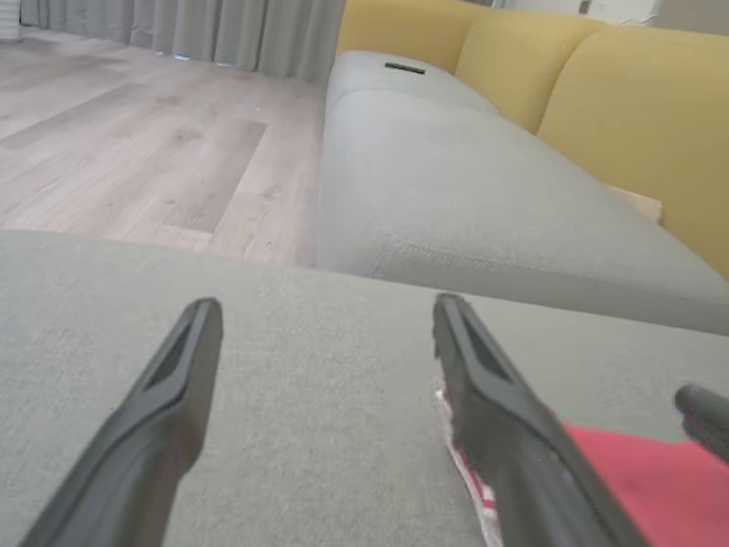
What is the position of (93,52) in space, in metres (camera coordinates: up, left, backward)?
(1.304, 1.590, -3.007)

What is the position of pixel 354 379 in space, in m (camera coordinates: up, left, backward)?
(-0.066, 0.007, -0.334)

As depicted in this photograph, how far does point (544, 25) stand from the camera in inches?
73.11

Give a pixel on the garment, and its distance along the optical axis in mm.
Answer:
[675, 518], 248 mm

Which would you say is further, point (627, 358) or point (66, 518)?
point (627, 358)

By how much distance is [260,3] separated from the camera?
3415 mm

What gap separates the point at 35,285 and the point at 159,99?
89.74 inches

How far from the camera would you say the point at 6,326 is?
12.33 inches

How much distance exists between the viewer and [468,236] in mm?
707

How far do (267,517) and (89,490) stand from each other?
0.19m

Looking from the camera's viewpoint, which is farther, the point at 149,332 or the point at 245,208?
the point at 245,208

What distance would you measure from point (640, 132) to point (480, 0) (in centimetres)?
275.7

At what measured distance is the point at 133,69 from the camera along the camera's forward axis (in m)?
2.81

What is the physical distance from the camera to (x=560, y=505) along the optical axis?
6.7 cm

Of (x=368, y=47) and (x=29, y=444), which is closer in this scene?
(x=29, y=444)

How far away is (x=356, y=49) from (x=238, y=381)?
2.79 m

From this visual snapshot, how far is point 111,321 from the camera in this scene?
33.9 centimetres

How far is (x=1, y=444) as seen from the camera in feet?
0.78
